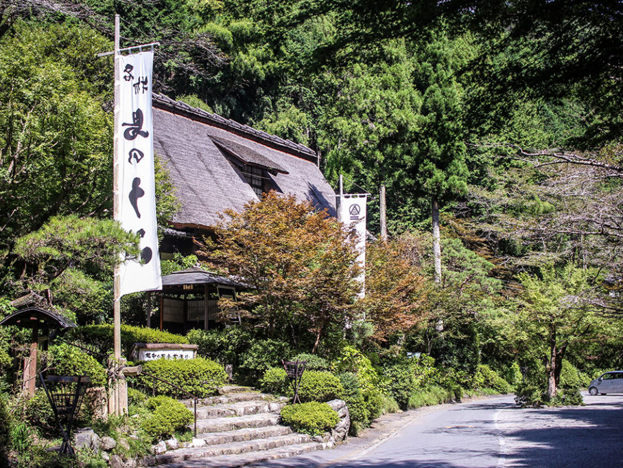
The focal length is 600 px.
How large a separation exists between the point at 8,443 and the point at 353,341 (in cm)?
1344

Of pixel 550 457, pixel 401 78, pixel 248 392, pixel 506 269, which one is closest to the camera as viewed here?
pixel 550 457

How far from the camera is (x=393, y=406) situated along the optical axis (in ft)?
66.5

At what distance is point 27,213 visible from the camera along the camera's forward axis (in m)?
12.0

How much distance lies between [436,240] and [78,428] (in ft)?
69.0

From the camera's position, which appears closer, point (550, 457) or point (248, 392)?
point (550, 457)

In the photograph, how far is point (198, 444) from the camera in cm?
1067

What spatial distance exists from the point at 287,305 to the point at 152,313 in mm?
5266

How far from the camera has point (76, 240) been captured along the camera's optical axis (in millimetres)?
8568

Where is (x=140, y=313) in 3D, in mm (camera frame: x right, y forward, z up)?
(-5292, 18462, -2470)

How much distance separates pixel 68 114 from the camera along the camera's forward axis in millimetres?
10690

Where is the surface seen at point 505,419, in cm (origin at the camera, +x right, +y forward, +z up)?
(543, 1686, -519)

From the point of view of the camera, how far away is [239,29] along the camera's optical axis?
94.2 feet

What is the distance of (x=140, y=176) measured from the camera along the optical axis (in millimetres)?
10739

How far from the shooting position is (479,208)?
1359 inches

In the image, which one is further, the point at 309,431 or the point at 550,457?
the point at 309,431

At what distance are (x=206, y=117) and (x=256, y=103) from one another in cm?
1267

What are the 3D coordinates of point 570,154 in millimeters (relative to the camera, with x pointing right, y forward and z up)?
(4430, 10323, 1362)

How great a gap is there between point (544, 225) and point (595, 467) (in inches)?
241

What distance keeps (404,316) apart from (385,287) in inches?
45.8

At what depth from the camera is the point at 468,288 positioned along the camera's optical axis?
27.2m

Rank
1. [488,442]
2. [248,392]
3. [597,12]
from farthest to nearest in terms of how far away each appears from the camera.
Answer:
[248,392], [488,442], [597,12]

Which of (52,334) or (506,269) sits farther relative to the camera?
(506,269)
